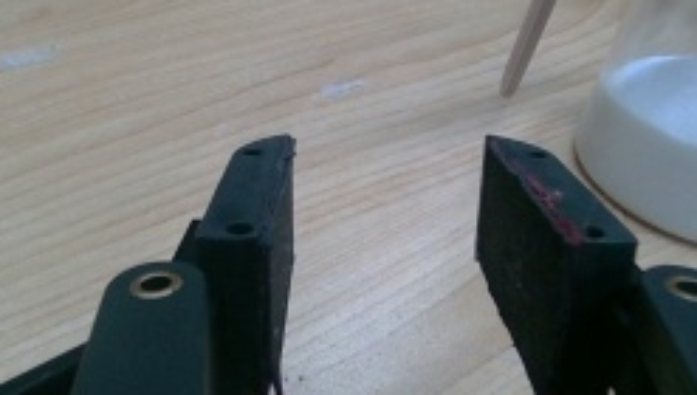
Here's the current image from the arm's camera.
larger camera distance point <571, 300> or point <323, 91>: Point <323, 91>
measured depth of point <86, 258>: 0.168 m
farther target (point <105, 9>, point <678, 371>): Point <105, 9>
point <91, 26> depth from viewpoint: 0.258 m
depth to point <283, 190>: 0.088 m
